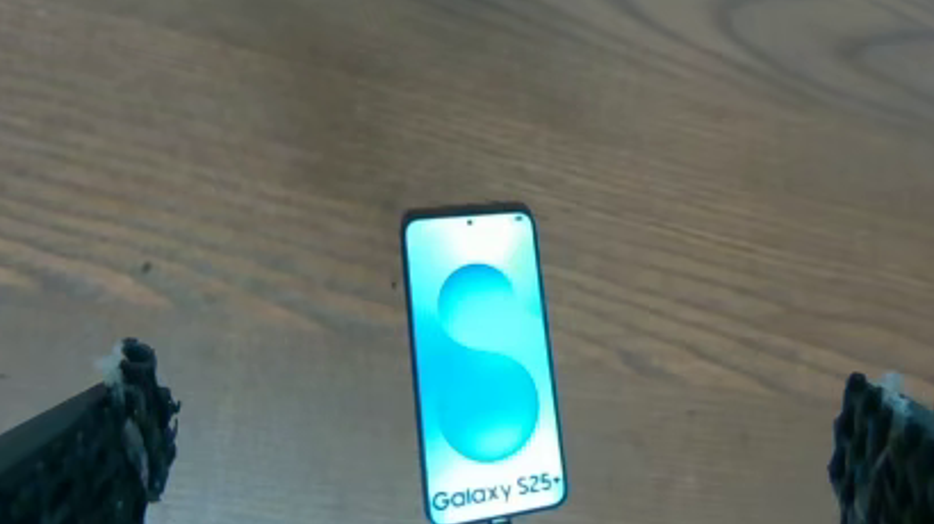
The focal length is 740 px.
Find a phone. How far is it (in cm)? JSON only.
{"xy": [490, 445], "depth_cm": 38.2}
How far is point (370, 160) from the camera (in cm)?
40.9
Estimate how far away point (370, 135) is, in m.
0.413
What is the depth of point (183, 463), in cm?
34.5
